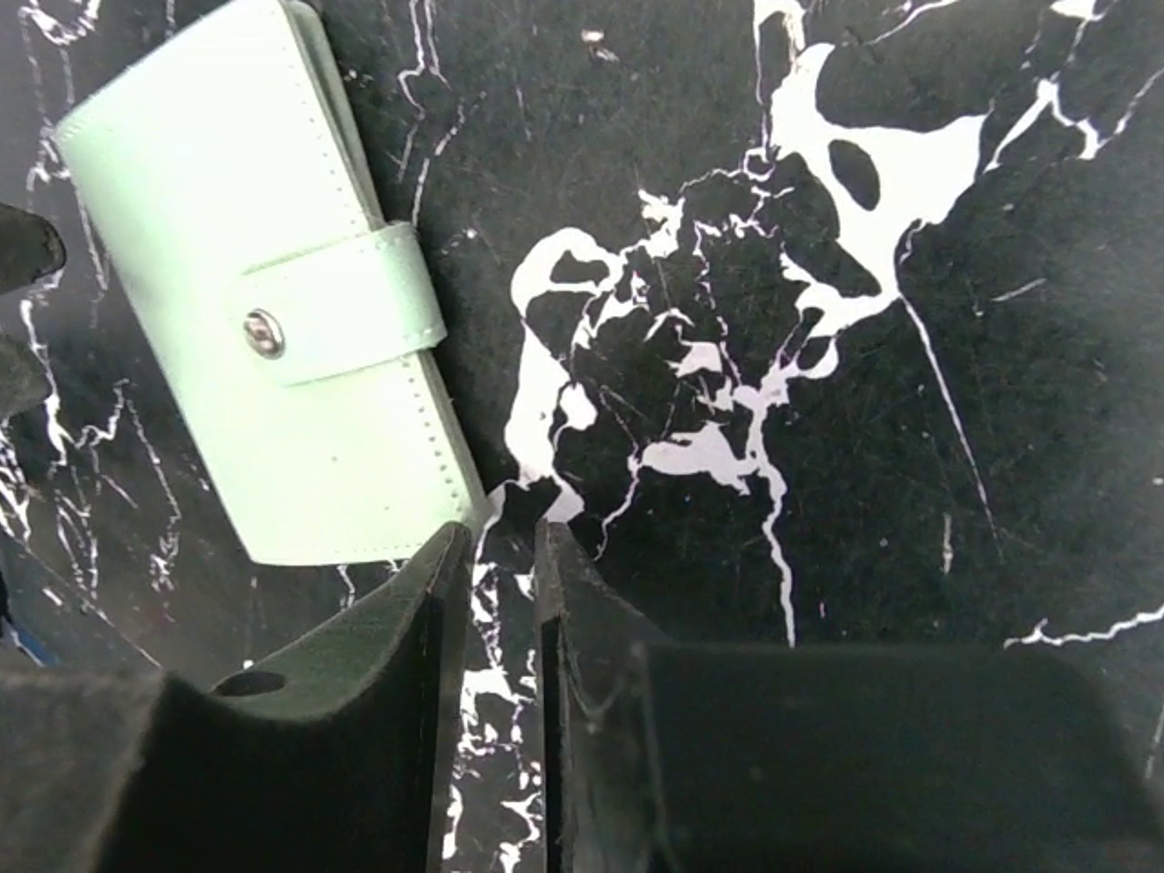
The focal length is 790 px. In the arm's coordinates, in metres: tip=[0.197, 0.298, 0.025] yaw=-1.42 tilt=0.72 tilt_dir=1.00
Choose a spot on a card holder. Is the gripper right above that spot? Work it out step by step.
Card holder: at (279, 286)
Spot straight below the gripper: (530, 514)
Error right in the picture ~ -0.039 m
Error up in the picture ~ 0.045 m
Picture right, in the arm's axes = (cos(yaw), sin(yaw)) = (cos(-1.42), sin(-1.42)) = (0.150, -0.989)
Picture up, in the arm's axes = (-sin(yaw), cos(yaw)) = (0.989, 0.150)
Move = error right * picture right + error up * picture up = -0.039 * (0.150, -0.989) + 0.045 * (0.989, 0.150) = (0.039, 0.045) m
New position = tip + move = (0.197, 0.298) + (0.039, 0.045) = (0.236, 0.343) m
Distance to move = sqrt(0.039**2 + 0.045**2) = 0.060 m
Lined up (within 0.02 m)? 0.060 >= 0.02, so no
